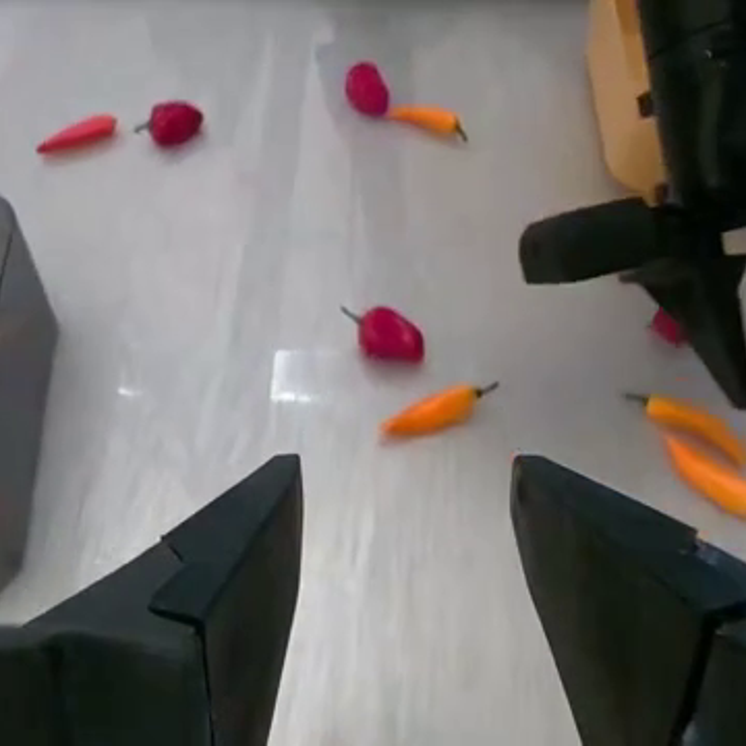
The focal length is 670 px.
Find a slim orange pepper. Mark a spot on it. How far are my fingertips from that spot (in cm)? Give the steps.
Where the fingertips would meet: at (411, 497), depth ≈ 11.0 cm
Slim orange pepper: at (442, 411), depth ≈ 35.2 cm
Ahead = object depth − fingertip depth = 35.2 − 11.0 = 24.2 cm
Right of the fingertips ≈ 3.8 cm
Down from the fingertips ≈ -0.3 cm
Distance = √(ahead² + right² + down²) = √(24.2² + 3.8² + (-0.3)²) = 24.5 cm
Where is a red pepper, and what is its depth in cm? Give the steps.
Pixel: (175, 117)
Edge pixels: (156, 143), (188, 103)
Span in the image = √((188 − 156)² + (143 − 103)²) = 51 px
True span ≈ 3.7 cm
Distance = focal length × true span ÷ span in the image = 670 × 3.7 ÷ 51 = 48.6 cm
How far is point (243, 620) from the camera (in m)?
0.07
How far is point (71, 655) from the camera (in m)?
0.04
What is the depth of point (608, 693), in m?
0.08
